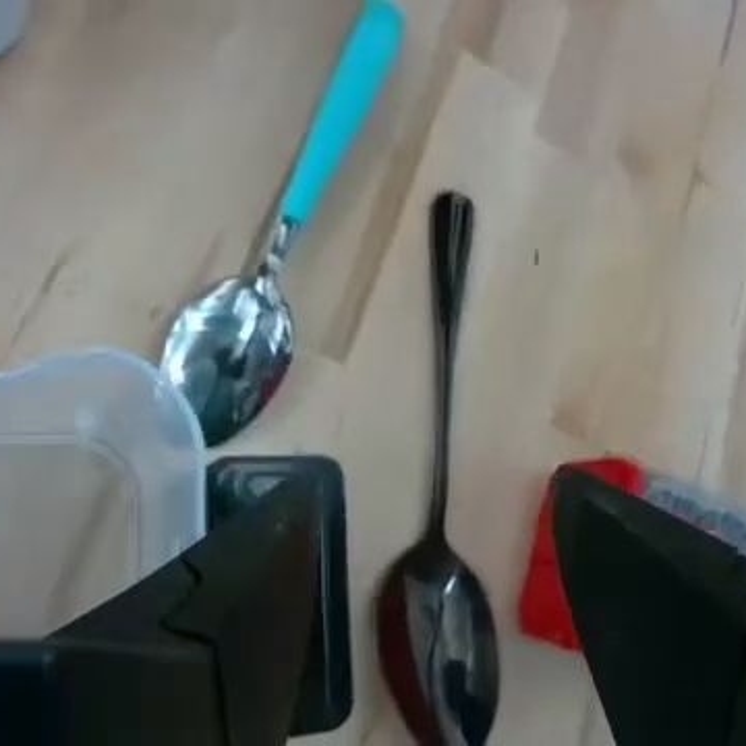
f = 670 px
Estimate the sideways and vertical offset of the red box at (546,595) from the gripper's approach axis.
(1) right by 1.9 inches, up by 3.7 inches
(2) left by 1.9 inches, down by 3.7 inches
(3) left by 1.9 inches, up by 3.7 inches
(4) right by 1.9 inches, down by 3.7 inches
(4)
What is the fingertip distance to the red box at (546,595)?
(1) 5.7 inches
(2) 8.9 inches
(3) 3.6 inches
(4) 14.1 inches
(1)
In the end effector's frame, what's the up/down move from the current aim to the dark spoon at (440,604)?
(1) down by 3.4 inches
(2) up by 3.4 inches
(1)
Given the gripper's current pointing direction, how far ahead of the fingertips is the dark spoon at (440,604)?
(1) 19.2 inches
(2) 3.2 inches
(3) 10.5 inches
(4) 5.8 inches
(2)
